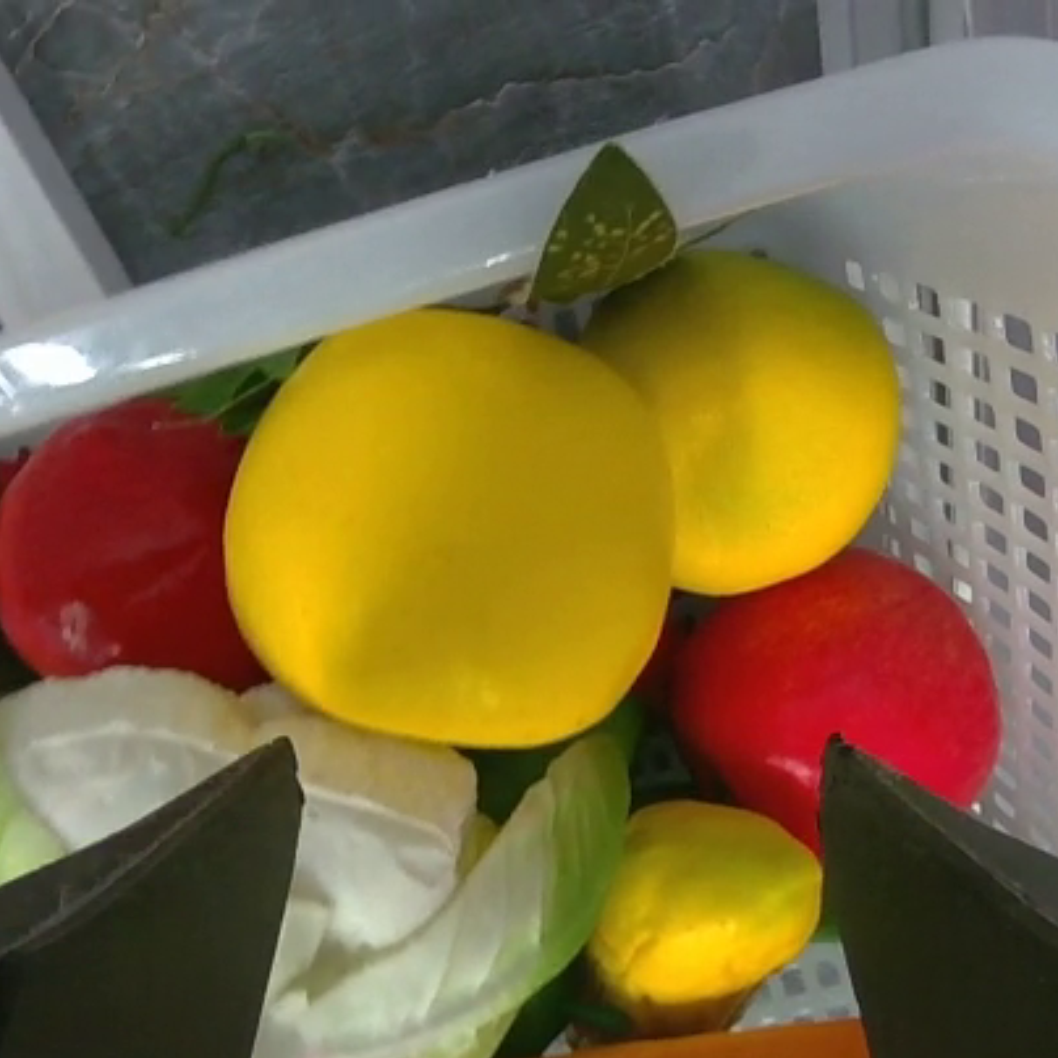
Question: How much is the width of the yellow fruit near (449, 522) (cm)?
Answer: 7.3 centimetres

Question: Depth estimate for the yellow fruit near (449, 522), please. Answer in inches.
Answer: 6.0 inches

